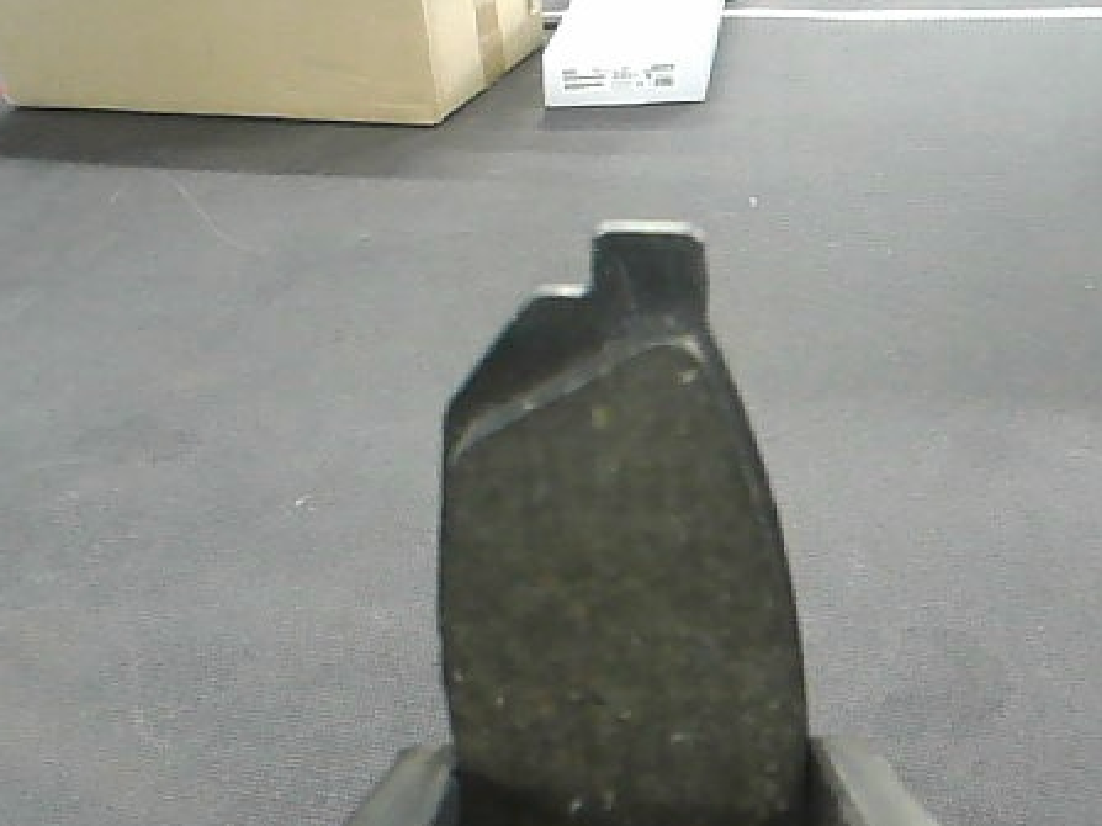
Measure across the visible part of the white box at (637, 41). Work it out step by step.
True size ≈ 14.5 cm
Endpoints: (551, 41), (716, 41)
Size in the image = 716 - 551 = 165 px
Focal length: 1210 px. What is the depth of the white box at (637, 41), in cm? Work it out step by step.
Distance = focal length × true size / size in the image = 1210 × 14.5 / 165 = 106.3 cm
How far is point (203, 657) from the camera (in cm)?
51.2
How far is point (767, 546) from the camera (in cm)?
11.4
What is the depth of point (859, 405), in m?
0.634
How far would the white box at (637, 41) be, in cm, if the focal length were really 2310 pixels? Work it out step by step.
Distance = focal length × true size / size in the image = 2310 × 14.5 / 165 = 203.0 cm
